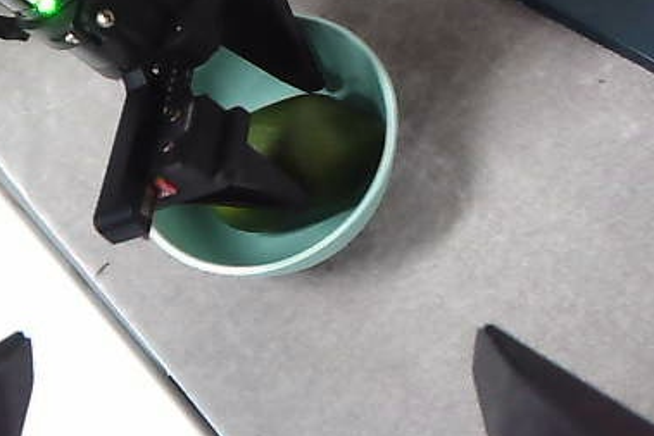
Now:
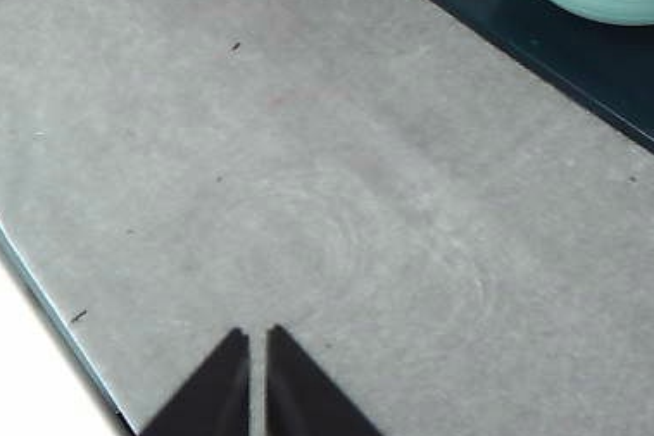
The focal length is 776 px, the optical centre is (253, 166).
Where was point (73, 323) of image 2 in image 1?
[98, 274]
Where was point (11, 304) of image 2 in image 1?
[41, 264]
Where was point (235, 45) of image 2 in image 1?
hidden
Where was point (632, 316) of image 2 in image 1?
[607, 208]
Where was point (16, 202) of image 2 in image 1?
[36, 172]
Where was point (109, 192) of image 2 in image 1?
hidden
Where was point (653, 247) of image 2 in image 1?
[623, 142]
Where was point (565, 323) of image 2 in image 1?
[545, 222]
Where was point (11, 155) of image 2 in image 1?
[26, 130]
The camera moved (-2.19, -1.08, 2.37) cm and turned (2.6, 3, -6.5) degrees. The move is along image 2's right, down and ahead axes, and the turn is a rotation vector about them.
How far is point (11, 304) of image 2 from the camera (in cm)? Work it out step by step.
In image 1: (41, 264)
Lens distortion: small
With the camera's turn undone = (41, 264) rotated by (-2.6, -3, 6.5) degrees = (-17, 274)
Shift in y = 274 − 304 = -30 px
Pixels from centre = 274 − 166 = 108 px
Depth = (focal length × move down − pixels from centre × move ahead) / shift = (776 × (-1.08) − 108 × 2.37) / (-30) = (-838.08 − 255.96) / (-30) = -1094.04 / (-30) = 36.5 cm
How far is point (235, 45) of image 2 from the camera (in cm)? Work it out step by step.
In image 1: hidden, so can't triangulate
Depth by eye ≈ 40.7 cm
